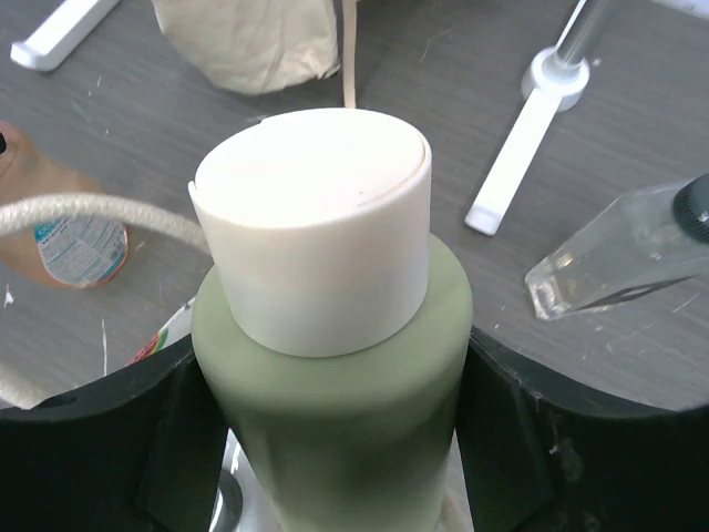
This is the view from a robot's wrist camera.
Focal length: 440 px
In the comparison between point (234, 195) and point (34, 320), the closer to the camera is point (234, 195).
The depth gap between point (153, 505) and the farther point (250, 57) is twenty-seven centimetres.
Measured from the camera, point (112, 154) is forty-four centimetres away.
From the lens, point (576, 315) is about thirty-seven centimetres away.
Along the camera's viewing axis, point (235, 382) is nine centimetres out.
